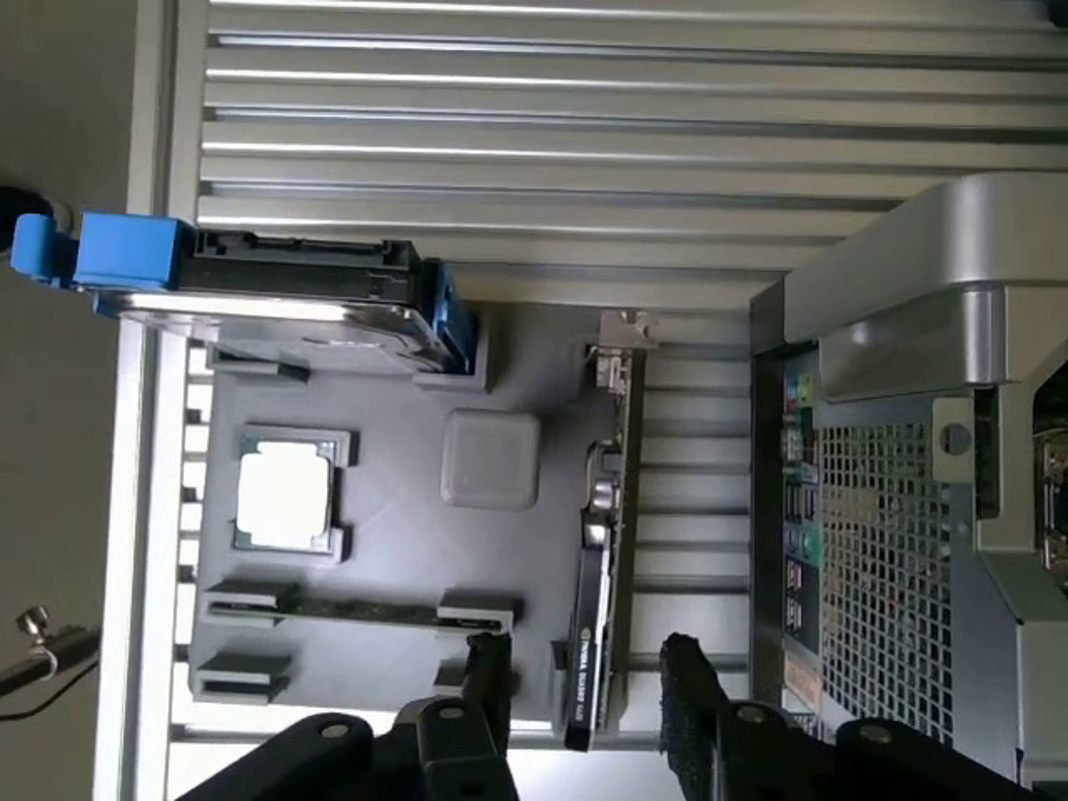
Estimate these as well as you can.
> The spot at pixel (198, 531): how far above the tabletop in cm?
~0.0 cm.
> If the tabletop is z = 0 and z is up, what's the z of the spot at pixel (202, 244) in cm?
~15.7 cm.
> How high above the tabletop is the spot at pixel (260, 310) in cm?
~15.4 cm.
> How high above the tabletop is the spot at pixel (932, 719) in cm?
~13.7 cm.
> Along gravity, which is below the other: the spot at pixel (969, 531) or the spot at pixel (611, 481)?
The spot at pixel (611, 481).
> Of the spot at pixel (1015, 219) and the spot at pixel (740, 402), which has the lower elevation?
The spot at pixel (740, 402).
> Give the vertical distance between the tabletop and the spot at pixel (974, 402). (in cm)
~15.7 cm.
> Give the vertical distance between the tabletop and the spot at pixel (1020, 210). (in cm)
~17.3 cm.
